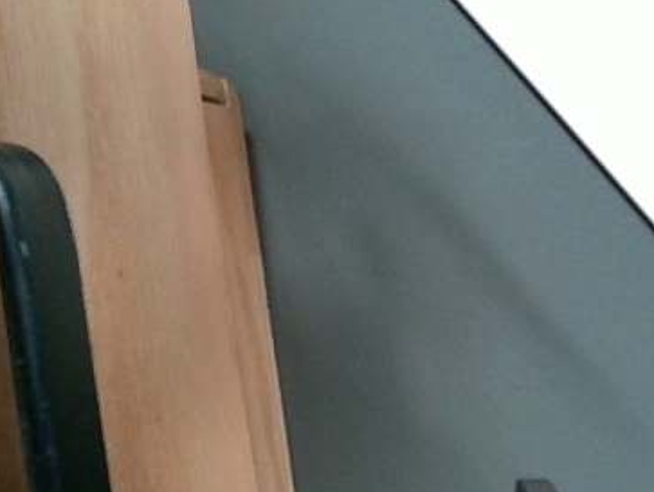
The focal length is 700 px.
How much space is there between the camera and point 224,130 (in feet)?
1.30

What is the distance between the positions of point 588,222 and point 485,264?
0.182 feet

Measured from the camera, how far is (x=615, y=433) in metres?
0.34

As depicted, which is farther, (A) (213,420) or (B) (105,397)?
(A) (213,420)

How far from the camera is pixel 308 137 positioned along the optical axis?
40.1cm

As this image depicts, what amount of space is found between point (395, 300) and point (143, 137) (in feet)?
0.67

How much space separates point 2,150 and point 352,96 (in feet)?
0.92

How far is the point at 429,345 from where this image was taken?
0.38 m

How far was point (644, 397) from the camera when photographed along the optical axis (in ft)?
1.09

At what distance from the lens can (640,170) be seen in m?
0.32

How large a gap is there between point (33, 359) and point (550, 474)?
1.004 ft

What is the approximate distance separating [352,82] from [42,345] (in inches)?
11.80

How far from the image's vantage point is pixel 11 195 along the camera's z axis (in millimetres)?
119

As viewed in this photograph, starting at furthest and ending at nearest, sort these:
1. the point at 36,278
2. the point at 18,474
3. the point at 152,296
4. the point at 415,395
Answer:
the point at 415,395
the point at 152,296
the point at 18,474
the point at 36,278

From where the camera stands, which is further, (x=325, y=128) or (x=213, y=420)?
(x=325, y=128)

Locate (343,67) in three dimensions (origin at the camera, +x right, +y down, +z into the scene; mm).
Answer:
(9, -100, 389)

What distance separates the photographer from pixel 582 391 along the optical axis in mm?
343

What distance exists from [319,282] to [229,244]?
0.186ft

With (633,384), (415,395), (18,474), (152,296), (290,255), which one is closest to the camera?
(18,474)

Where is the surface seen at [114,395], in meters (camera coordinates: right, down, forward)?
(-0.057, 0.040, 0.187)

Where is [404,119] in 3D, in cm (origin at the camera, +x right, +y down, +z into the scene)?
(4.2, -6.8, 37.6)

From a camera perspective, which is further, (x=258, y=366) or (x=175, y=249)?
(x=258, y=366)

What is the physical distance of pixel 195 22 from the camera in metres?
0.43
